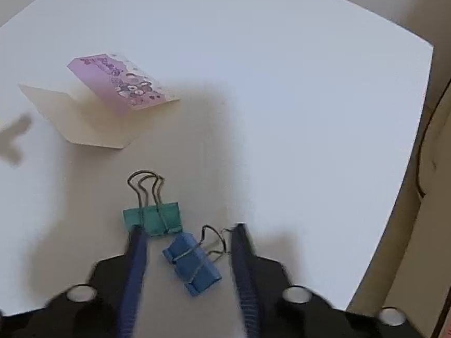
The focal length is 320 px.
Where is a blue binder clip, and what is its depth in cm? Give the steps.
Pixel: (193, 269)
Edges: (183, 232), (217, 281)
Span in pixels = √((217 − 183)² + (281 − 232)²) = 60 px
True span ≈ 2.6 cm
Depth = focal length × true span / span in pixels = 320 × 2.6 / 60 = 13.9 cm
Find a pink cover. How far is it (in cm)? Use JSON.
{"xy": [103, 105], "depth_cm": 18.8}
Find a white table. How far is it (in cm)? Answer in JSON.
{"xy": [239, 53], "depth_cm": 20.2}
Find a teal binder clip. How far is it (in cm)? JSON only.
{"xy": [153, 217], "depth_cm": 14.3}
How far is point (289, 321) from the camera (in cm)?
7.1
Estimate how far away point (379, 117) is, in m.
0.169
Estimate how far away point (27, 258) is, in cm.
14.6
